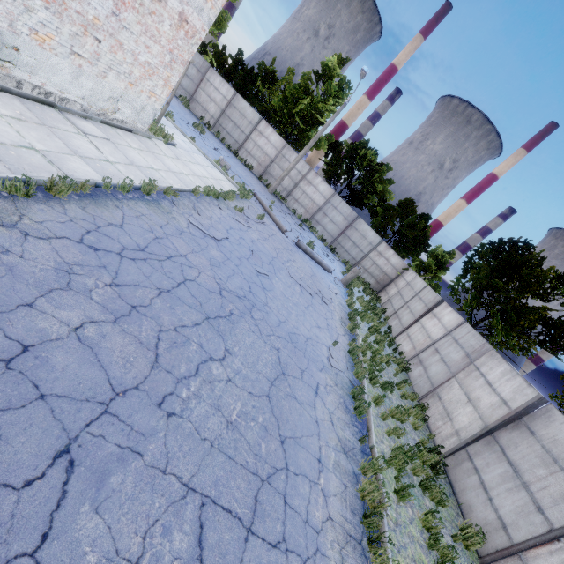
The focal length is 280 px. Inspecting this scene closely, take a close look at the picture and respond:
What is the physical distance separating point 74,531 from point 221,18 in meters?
34.3

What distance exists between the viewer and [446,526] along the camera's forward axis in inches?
271

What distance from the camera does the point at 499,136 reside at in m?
75.9

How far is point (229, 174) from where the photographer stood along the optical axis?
1738 cm

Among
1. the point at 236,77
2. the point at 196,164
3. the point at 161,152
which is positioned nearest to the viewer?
the point at 161,152

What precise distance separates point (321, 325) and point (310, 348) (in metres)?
2.08

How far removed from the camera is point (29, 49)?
643 centimetres

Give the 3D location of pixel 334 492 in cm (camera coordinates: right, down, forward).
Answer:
(94, 376, 505)

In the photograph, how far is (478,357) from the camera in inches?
453

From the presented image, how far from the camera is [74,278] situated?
14.2 ft

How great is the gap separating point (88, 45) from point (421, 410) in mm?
16223

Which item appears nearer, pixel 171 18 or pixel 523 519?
pixel 523 519

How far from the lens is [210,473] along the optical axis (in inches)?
146

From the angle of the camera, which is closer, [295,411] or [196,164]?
[295,411]

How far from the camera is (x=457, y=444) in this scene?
30.6ft

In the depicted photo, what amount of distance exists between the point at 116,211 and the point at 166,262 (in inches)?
62.5

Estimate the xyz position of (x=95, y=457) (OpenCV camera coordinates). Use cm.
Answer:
(-197, 186, 298)

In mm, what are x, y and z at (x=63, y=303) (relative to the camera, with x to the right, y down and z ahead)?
(-3041, 300, 3916)

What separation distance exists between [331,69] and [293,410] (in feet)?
92.9

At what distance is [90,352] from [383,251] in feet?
79.4

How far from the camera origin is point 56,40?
669 cm

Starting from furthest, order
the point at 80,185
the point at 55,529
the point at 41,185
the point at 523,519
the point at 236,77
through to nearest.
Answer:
the point at 236,77, the point at 523,519, the point at 80,185, the point at 41,185, the point at 55,529

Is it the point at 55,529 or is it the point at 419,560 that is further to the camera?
the point at 419,560
